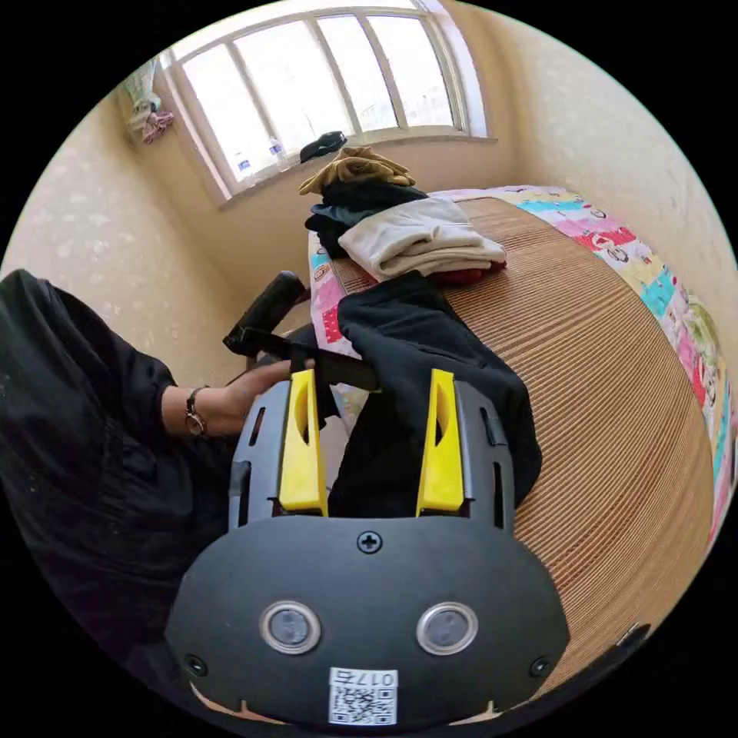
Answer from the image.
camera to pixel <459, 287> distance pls 381mm
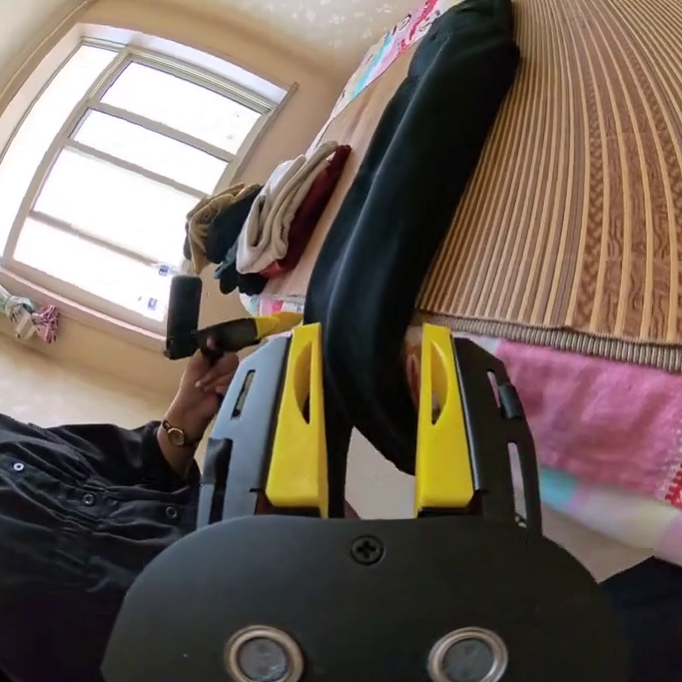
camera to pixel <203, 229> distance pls 832mm
